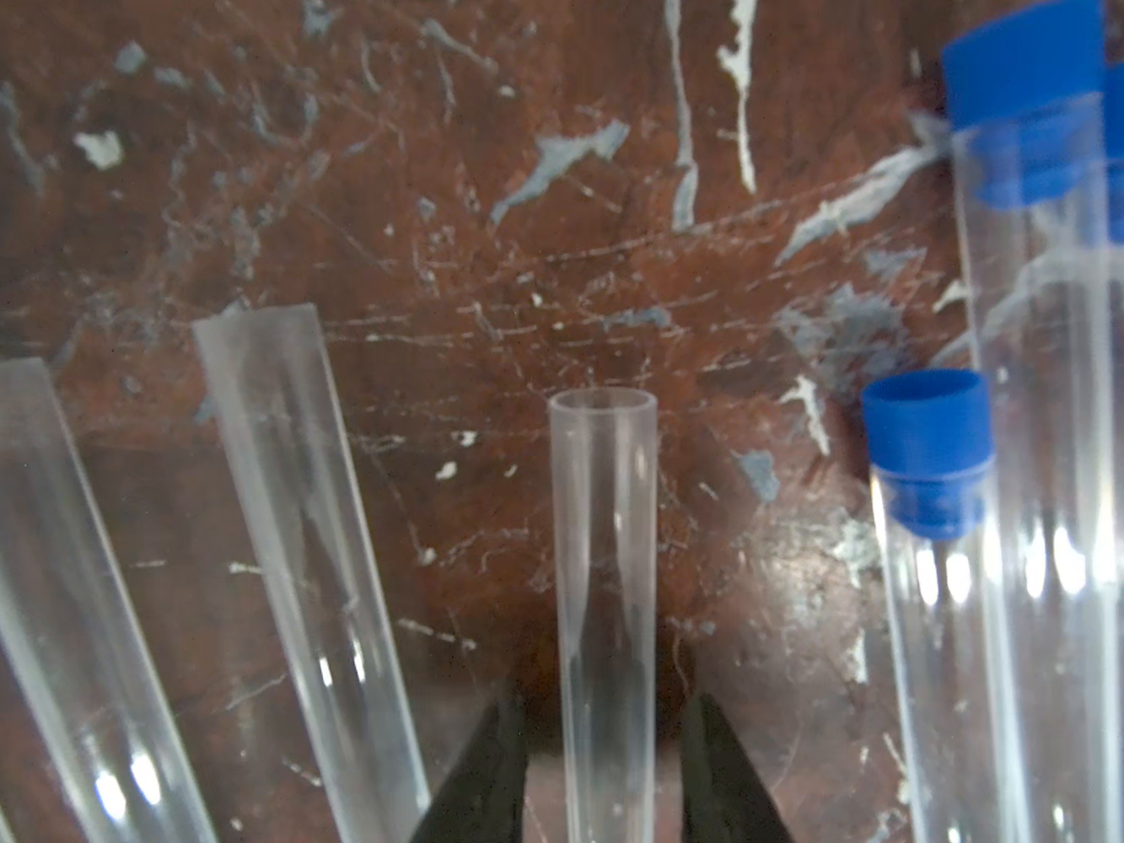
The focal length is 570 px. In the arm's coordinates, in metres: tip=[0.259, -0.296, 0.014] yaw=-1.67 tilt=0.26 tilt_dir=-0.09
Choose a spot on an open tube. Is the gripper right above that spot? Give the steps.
Open tube: at (604, 561)
Spot straight below the gripper: (601, 714)
Gap right in the picture ≈ 0.000 m
Gap up in the picture ≈ 0.027 m
Picture right, in the arm's axes = (cos(yaw), sin(yaw)) = (cos(-1.67), sin(-1.67)) = (-0.099, -0.995)
Picture up, in the arm's axes = (-sin(yaw), cos(yaw)) = (0.995, -0.099)
Move = gap right × picture right + gap up × picture up = 0.000 × (-0.099, -0.995) + 0.027 × (0.995, -0.099) = (0.027, -0.003) m
Goal = tip + move = (0.259, -0.296) + (0.027, -0.003) = (0.286, -0.299) m
Distance to move = √(0.027² + (-0.003)²) = 0.027 m
Lined up (within 0.02 m)? 0.027 ≥ 0.02, so no
